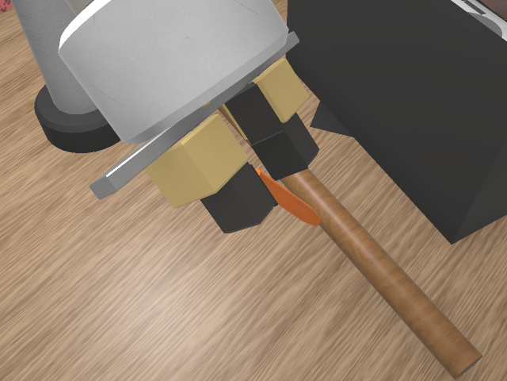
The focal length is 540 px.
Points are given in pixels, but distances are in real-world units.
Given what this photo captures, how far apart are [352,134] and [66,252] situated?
27.4 centimetres

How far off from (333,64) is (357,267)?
18.8 centimetres

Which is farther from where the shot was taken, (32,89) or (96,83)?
(32,89)

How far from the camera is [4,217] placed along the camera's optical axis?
45.6cm

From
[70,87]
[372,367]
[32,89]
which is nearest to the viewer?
[372,367]

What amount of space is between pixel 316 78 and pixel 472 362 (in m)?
0.29

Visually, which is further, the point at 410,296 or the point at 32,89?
the point at 32,89

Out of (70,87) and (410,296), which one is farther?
(70,87)

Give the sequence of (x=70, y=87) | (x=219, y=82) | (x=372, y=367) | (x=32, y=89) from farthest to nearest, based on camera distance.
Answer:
(x=32, y=89) > (x=70, y=87) > (x=372, y=367) > (x=219, y=82)

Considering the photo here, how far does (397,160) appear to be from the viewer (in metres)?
0.45

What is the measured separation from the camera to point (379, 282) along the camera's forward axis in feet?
1.28

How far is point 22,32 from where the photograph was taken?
612 millimetres

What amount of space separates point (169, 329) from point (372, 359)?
0.15 metres

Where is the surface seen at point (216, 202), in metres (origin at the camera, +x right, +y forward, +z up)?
(-0.014, 0.208, -0.004)

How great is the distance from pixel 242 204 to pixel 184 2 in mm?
73

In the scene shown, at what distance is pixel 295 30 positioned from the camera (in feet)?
1.72

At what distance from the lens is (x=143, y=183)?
0.48 metres

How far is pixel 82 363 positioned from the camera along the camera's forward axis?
379 millimetres

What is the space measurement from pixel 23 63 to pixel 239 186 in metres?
0.47

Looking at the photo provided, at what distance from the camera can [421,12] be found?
0.36 m

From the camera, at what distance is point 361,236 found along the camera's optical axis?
40.9 centimetres

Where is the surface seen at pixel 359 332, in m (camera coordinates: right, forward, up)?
(0.076, 0.389, -0.103)

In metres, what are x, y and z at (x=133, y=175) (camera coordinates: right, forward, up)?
(-0.039, 0.174, 0.005)
